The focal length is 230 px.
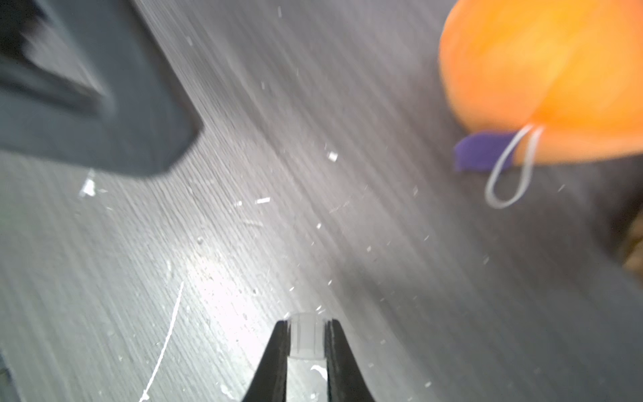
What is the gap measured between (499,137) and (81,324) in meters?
0.27

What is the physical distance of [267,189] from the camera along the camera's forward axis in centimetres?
15.8

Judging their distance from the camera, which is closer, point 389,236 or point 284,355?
point 284,355

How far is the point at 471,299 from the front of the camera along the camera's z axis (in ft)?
0.47

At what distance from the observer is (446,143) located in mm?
157

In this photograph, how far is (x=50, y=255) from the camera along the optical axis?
160 millimetres

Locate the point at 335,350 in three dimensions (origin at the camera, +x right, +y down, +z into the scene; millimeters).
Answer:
(9, 48, 79)

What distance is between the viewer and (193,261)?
0.15 m

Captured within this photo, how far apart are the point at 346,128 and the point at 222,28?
0.12 meters

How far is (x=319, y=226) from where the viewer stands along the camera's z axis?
0.505ft

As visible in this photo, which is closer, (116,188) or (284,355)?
(284,355)

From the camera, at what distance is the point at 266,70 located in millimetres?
169

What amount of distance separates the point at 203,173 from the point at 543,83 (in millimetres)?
186

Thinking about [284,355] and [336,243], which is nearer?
[284,355]

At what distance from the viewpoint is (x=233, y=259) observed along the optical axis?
0.15 metres

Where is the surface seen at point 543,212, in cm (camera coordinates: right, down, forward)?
(15.5, 0.6, 14.9)

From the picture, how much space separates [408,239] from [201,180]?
0.487 feet
